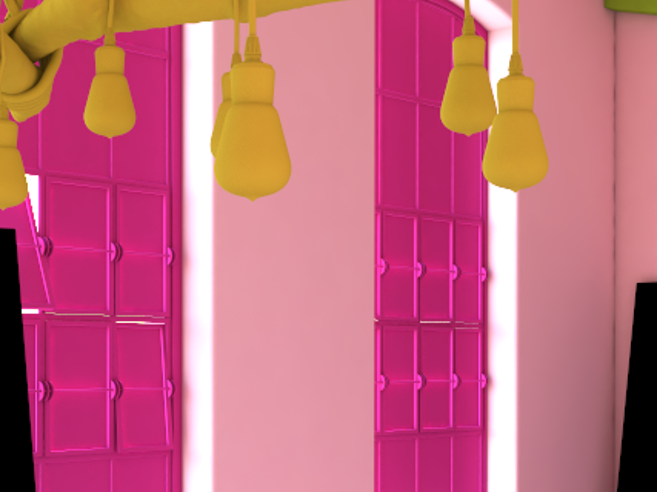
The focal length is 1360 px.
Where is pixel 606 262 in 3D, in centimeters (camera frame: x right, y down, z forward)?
(167, 10, 836)

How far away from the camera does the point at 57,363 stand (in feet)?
18.1

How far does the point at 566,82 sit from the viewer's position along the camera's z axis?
8105mm

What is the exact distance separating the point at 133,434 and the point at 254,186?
4.16 meters

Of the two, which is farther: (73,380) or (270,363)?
(270,363)

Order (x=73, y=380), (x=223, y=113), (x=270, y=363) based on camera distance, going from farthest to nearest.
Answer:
(x=270, y=363)
(x=73, y=380)
(x=223, y=113)

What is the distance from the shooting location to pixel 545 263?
785 centimetres

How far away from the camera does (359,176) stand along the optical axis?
21.9 ft

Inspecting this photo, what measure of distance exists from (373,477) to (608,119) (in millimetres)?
2999

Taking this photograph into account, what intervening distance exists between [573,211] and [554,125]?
0.52 meters

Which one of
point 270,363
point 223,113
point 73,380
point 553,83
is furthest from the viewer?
point 553,83

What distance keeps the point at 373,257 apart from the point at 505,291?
125 cm

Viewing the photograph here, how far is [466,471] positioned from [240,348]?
2111 mm

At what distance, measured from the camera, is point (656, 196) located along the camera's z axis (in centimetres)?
828

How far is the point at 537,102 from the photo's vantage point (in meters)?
7.87

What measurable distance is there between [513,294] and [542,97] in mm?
1147

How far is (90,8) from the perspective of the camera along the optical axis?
8.98ft

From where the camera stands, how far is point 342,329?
21.4ft

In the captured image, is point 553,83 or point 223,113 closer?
point 223,113

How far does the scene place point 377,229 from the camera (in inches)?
279

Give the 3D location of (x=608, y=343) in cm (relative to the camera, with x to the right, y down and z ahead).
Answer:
(169, 59, 833)

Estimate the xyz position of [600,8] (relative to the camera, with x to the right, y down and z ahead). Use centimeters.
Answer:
(162, -141, 843)

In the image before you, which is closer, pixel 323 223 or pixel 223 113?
pixel 223 113
